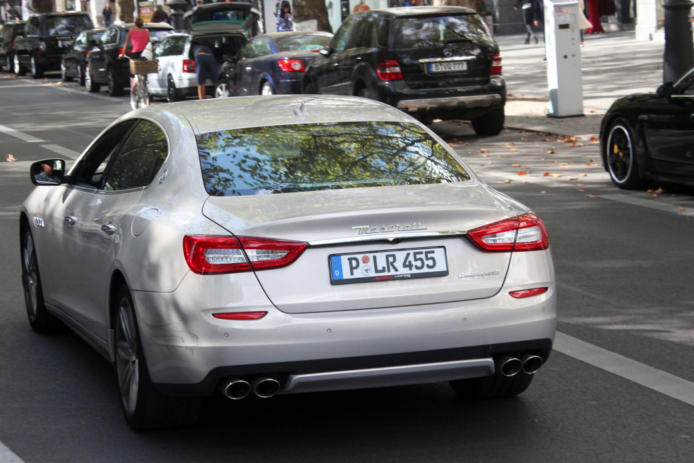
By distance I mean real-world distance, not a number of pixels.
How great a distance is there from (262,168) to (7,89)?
2886 cm

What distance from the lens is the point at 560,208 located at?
11.3 meters

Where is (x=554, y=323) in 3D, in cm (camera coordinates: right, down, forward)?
(89, 39, 503)

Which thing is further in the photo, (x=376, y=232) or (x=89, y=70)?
(x=89, y=70)

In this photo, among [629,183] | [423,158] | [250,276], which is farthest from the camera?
[629,183]

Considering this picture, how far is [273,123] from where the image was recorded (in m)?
5.60

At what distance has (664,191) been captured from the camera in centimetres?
1213

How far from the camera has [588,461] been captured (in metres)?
4.72

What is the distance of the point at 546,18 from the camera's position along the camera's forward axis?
1792 cm

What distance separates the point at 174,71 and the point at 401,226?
67.7 ft

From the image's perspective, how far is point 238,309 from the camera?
456cm

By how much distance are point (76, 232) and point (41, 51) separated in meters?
31.8

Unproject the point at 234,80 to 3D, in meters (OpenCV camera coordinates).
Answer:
(-2.08, -2.80, 21.70)

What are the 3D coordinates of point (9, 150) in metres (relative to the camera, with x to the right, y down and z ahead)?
(-5.12, -1.22, 17.67)

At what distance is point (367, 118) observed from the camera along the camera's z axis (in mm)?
5726

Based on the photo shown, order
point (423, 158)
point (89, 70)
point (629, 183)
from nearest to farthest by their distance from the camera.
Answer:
1. point (423, 158)
2. point (629, 183)
3. point (89, 70)

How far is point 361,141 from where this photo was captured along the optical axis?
547cm

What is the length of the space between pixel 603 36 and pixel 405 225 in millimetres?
32449

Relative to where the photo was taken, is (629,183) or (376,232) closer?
(376,232)

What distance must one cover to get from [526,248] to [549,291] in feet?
0.69

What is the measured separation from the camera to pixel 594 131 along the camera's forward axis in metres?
16.6

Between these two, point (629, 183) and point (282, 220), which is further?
point (629, 183)

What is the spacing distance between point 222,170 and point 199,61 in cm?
1826
